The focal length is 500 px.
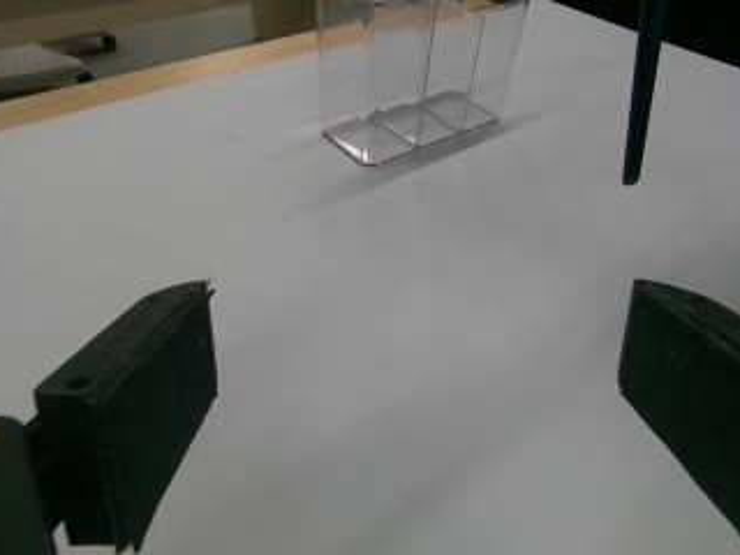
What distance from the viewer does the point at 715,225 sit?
297 millimetres

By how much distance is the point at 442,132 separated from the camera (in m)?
0.344

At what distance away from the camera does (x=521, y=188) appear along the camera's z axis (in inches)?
12.43

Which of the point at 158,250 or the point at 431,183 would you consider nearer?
the point at 158,250

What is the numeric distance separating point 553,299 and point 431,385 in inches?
3.27

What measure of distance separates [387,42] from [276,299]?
152 mm

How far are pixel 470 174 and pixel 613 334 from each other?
0.138m

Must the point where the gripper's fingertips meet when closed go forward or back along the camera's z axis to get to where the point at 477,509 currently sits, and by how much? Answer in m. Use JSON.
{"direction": "forward", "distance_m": 0.062}

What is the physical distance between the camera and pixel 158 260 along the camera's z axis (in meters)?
0.257

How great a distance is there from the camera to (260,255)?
0.859 ft

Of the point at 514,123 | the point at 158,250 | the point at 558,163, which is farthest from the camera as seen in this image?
the point at 514,123

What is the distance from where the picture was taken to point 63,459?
0.061 meters

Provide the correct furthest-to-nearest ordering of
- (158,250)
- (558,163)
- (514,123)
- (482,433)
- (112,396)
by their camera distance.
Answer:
1. (514,123)
2. (558,163)
3. (158,250)
4. (482,433)
5. (112,396)

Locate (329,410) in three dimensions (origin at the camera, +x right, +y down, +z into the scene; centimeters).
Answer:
(-1.6, 5.3, 20.0)

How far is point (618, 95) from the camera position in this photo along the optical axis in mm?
418

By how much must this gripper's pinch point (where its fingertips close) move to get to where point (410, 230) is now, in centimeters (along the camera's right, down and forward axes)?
(1.3, -3.3, 17.0)

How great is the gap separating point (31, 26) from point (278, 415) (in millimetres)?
1377

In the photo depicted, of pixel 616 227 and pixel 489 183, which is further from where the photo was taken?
pixel 489 183

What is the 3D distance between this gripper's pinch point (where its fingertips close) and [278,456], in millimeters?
104

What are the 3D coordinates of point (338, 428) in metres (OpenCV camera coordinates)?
(-0.012, 0.059, 0.194)

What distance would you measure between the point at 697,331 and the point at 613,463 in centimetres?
13.4

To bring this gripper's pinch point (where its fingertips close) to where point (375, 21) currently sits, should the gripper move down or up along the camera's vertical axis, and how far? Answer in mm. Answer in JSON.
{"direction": "up", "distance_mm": 139}

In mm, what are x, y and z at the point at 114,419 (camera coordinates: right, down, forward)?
(-32, 18, 63)

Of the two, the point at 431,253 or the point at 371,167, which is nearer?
the point at 431,253

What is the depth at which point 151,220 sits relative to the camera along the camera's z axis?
27.8 cm

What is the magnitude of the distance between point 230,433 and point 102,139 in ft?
0.804

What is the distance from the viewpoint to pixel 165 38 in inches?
73.80
